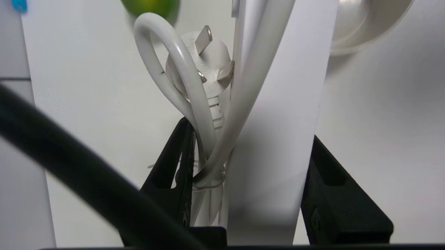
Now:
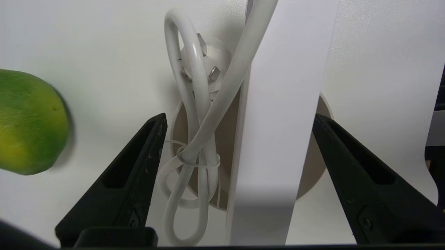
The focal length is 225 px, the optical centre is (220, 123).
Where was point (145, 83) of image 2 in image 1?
out of view
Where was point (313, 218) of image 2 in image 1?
[382, 118]
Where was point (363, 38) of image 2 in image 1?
out of view
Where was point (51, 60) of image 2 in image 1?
out of view
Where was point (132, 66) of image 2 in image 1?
out of view
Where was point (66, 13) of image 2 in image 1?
out of view
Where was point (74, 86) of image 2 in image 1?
out of view
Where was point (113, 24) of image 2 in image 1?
out of view
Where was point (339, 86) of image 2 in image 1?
out of view
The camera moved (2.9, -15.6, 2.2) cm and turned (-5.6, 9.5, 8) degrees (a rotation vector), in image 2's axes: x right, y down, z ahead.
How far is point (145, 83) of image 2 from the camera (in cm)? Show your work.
In image 1: out of view, so can't triangulate
Estimated depth ≈ 21.1 cm
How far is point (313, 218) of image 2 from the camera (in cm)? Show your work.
In image 1: (382, 118)
Lens distortion: small
Without the rotation = (382, 118) rotated by (5.6, -9.5, -8) degrees = (329, 79)
Disparity in y = 79 - 218 = -139 px
Pixels from centre = 79 - 123 = -44 px
Depth = (focal length × move down - pixels from centre × move ahead) / disparity = (225 × (-15.6) - (-44) × 2.2) / (-139) = (-3510 - (-96.8)) / (-139) = -3413.2 / (-139) = 24.6 cm
